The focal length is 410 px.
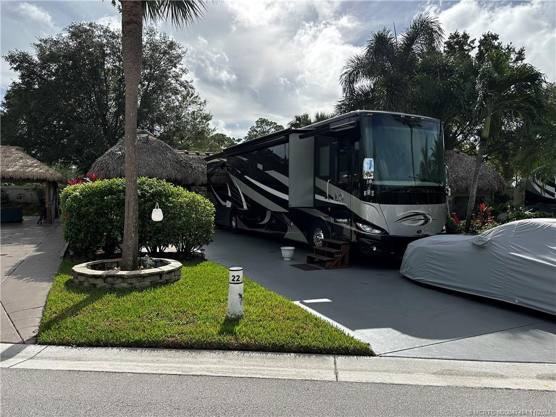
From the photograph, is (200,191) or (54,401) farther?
(200,191)

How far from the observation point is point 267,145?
1164 centimetres

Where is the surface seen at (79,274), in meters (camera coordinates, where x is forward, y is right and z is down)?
(6.72, -3.30, 1.09)

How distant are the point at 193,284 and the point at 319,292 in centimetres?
216

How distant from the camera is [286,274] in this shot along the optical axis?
27.6ft

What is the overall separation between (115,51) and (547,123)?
2301 centimetres

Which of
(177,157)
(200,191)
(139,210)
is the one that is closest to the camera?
(139,210)

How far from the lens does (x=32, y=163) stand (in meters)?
18.9

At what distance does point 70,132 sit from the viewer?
81.7 feet

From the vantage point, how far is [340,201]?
9.20m

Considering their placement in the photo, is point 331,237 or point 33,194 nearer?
point 331,237

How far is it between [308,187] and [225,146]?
37.8 meters

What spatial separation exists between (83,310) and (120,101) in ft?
75.7

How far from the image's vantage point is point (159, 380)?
12.3ft

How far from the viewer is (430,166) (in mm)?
8984

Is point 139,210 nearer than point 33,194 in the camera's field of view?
Yes

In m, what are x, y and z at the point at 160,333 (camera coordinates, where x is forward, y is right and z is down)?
(4.70, -1.36, 1.45)

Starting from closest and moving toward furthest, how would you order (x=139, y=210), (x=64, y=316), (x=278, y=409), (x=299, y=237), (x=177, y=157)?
(x=278, y=409)
(x=64, y=316)
(x=139, y=210)
(x=299, y=237)
(x=177, y=157)

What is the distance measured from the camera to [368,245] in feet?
28.3

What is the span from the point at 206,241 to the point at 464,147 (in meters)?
26.7

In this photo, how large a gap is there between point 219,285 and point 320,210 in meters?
3.88

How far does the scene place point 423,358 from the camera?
14.0ft

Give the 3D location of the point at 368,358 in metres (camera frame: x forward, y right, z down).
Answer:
(4.29, 0.96, 1.59)
